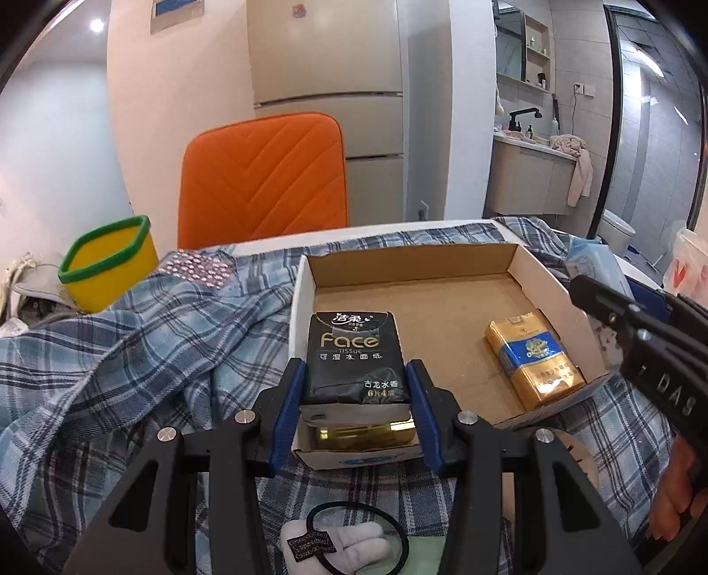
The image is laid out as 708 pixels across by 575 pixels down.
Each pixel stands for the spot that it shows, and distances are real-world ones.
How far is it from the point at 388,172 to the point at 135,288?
926 mm

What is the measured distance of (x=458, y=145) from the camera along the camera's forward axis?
0.98 m

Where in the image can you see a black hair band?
(350, 549)

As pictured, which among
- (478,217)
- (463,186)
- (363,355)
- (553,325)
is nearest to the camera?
(363,355)

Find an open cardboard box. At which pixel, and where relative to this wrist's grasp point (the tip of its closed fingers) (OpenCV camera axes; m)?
(416, 261), offset (0.064, -0.069, 0.136)

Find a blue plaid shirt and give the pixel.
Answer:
[133,345]

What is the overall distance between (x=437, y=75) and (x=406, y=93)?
32.1 centimetres

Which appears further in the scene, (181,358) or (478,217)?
(478,217)

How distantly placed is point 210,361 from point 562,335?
1.009 ft

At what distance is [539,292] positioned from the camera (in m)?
0.23

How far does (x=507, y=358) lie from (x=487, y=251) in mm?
131

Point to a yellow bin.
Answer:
(109, 261)

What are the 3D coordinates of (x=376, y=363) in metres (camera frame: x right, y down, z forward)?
(0.010, 0.030, 0.118)

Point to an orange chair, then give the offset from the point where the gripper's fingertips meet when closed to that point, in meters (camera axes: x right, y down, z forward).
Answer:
(266, 177), offset (-0.143, -0.230, 0.274)

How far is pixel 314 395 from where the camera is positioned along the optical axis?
0.341 ft

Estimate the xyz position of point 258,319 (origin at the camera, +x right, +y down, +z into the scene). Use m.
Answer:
(-0.088, 0.022, 0.243)

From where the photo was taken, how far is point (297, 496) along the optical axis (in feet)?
0.41

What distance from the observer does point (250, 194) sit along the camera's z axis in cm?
42.3

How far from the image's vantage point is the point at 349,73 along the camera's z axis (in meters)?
0.68

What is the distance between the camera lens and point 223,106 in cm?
100.7

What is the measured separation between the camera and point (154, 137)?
976 millimetres

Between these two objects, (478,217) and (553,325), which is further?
(478,217)
